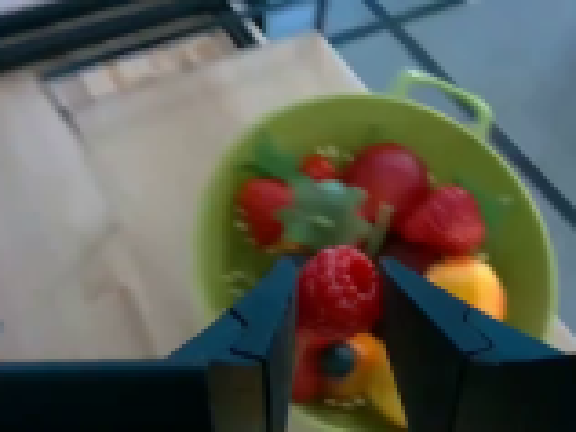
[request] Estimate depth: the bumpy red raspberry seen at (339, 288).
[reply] Approximately 0.096 m
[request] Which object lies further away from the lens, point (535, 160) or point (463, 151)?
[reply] Point (535, 160)
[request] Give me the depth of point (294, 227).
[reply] Approximately 0.164 m
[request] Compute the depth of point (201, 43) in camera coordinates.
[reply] Approximately 0.500 m
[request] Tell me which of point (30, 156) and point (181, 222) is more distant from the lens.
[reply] Point (30, 156)
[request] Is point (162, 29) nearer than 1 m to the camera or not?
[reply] Yes
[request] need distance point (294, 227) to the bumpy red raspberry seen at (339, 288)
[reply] Approximately 0.070 m
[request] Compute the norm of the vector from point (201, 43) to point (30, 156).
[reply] Approximately 0.236 m
